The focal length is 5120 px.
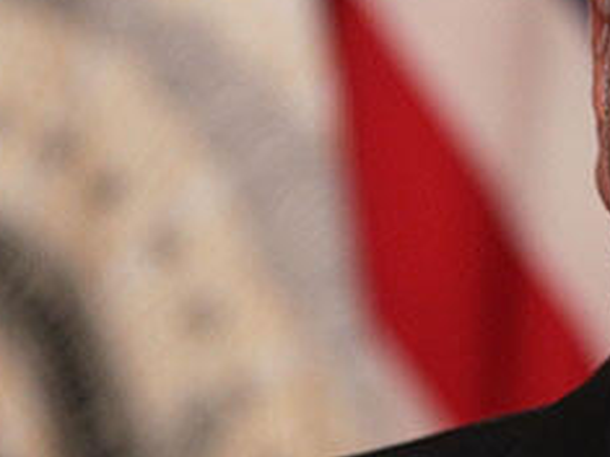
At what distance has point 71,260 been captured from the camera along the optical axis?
20.5 ft

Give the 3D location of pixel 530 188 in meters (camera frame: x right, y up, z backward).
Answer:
(0.30, 0.05, -6.69)

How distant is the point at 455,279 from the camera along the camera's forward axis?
22.0 ft

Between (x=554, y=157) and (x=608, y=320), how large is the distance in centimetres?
24

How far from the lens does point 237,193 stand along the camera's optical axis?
622cm

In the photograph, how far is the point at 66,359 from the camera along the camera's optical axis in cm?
624

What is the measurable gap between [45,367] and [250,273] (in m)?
0.28

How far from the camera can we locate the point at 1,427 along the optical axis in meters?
6.24

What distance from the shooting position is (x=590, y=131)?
670cm

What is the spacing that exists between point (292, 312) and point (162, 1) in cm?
43

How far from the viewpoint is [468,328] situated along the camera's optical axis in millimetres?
6699

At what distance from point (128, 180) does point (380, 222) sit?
54 centimetres

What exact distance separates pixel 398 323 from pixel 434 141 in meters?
0.26

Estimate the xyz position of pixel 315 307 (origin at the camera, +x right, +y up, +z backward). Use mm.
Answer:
(13, -96, -6199)

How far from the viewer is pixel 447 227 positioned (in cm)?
672

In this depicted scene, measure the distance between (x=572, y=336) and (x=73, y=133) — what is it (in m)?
0.74

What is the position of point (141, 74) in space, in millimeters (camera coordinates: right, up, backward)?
(-200, 189, -6265)

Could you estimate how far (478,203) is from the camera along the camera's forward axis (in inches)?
266
